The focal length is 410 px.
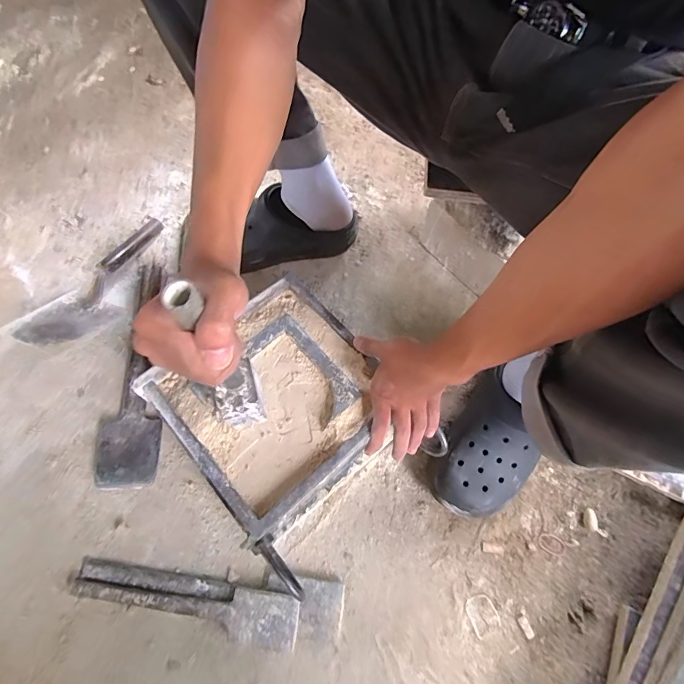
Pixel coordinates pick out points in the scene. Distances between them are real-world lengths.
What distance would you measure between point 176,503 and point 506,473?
16.88 inches

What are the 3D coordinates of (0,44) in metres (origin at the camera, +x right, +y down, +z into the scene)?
(-0.792, -0.690, 0.959)

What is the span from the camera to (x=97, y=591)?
0.502 meters

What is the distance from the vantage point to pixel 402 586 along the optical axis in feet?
1.702

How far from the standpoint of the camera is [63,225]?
714mm

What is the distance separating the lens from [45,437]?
57.5 centimetres

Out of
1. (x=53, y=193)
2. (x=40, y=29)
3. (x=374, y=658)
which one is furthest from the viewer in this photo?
(x=40, y=29)

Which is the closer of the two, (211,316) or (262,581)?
(211,316)

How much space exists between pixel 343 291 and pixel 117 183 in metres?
0.473

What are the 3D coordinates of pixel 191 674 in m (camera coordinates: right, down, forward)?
(-0.178, 0.393, 0.488)

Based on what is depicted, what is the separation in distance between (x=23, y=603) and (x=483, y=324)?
627 millimetres

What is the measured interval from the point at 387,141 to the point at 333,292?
1.157ft

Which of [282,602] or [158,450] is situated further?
[158,450]

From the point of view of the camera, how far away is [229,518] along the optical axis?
54.6 cm

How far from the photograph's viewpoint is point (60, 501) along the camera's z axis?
0.548 m

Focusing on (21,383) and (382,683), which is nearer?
(382,683)

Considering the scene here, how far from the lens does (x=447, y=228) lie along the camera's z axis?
62.7cm

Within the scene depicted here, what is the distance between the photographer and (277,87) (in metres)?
0.352

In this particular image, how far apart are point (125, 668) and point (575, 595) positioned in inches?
21.81

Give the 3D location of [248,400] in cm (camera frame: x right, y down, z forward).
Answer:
(-9.4, 5.9, 41.5)

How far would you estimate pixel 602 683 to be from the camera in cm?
47.9

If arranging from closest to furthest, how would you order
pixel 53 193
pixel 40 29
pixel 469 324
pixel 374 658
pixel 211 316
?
pixel 211 316, pixel 469 324, pixel 374 658, pixel 53 193, pixel 40 29

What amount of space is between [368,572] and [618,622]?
1.001 ft
